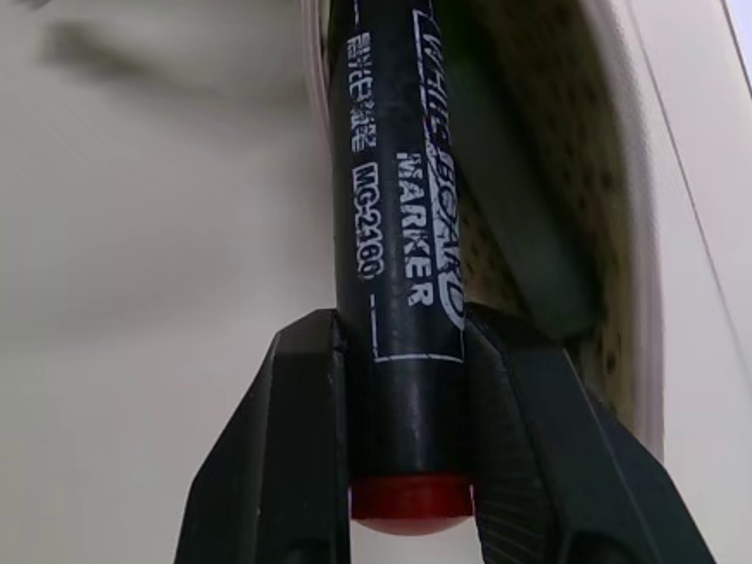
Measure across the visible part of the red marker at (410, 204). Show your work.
Physical size ≈ 1.8 cm
Opposite edges: (336, 209), (456, 201)
Size in pixels = √((456 − 336)² + (209 − 201)²) = 120 px
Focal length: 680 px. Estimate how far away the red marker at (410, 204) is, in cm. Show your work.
Distance from the camera = focal length × physical size ÷ size in pixels = 680 × 1.8 ÷ 120 = 10.2 cm
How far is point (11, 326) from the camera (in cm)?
13.4
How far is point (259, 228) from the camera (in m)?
0.17
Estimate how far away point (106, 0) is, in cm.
16.1
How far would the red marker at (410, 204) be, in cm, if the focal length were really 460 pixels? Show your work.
Distance from the camera = focal length × physical size ÷ size in pixels = 460 × 1.8 ÷ 120 = 6.9 cm
